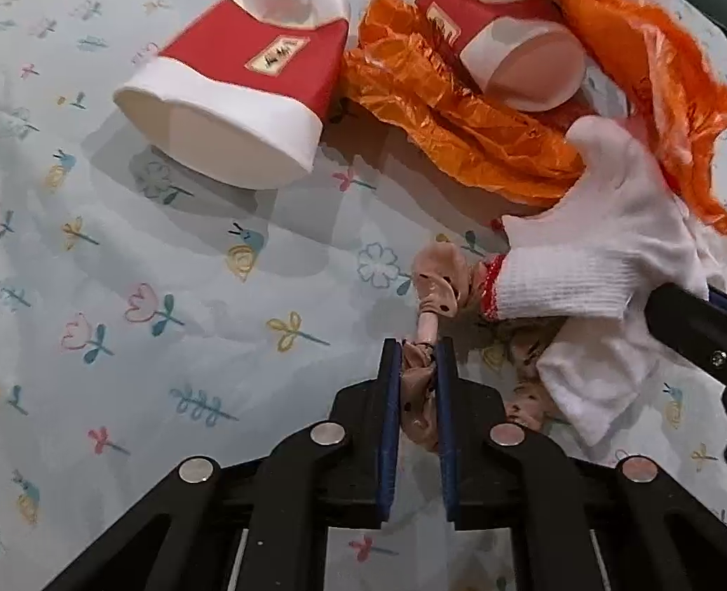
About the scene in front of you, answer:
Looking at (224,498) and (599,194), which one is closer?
(224,498)

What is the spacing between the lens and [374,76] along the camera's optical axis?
14.6 centimetres

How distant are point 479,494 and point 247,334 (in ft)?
0.319

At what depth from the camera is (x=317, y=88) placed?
5.30 inches

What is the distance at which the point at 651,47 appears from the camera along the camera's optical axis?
9.3 cm

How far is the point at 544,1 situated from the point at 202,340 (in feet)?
0.614

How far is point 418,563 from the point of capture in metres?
0.129

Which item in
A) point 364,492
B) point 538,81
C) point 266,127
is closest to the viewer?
point 364,492

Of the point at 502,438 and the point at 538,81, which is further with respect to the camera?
the point at 538,81

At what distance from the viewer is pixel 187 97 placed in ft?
0.400

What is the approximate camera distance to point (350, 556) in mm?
128

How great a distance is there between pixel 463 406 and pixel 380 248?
0.264ft

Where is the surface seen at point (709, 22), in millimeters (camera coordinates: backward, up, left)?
(-256, 261, -339)

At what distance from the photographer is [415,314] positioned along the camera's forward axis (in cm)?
15.2

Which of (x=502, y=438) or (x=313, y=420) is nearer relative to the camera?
(x=502, y=438)

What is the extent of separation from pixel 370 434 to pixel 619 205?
101mm

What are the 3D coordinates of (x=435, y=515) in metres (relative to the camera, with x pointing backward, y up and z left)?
(-0.135, -0.077, -0.022)

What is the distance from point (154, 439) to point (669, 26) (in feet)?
0.718

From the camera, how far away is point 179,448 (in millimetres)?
130

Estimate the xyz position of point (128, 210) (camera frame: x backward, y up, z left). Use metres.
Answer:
(-0.149, 0.030, 0.093)

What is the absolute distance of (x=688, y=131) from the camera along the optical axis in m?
0.103

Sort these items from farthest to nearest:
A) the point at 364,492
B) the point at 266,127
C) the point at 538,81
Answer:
the point at 538,81, the point at 266,127, the point at 364,492

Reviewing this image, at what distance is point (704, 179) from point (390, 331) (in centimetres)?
12.5
